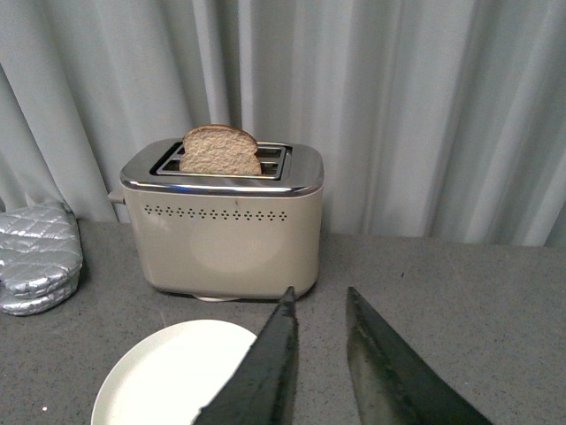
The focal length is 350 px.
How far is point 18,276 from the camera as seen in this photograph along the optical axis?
47.0cm

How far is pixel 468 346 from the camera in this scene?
0.428 meters

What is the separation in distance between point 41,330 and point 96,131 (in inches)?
13.41

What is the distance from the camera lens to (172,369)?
399mm

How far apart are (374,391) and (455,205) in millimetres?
637

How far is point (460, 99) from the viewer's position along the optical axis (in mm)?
524

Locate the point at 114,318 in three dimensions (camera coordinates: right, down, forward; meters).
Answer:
(-0.225, 0.135, 0.466)

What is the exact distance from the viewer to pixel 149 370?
396 mm

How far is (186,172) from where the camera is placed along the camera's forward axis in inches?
16.56

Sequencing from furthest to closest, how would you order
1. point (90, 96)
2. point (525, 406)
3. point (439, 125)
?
point (90, 96), point (439, 125), point (525, 406)

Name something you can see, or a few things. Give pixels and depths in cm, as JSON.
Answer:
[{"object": "plate", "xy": [167, 373], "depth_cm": 39.4}, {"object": "bread", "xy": [220, 150], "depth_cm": 43.3}, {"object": "toaster", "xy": [222, 225], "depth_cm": 41.8}]

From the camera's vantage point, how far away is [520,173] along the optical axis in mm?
590

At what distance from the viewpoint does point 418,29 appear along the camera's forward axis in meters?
0.495

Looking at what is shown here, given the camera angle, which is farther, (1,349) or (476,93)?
(476,93)

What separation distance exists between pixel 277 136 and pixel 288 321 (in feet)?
1.822

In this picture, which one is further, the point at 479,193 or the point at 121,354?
the point at 479,193

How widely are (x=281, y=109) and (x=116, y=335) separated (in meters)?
0.418

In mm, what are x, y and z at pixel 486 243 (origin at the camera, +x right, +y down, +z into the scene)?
(375, 48, 645)
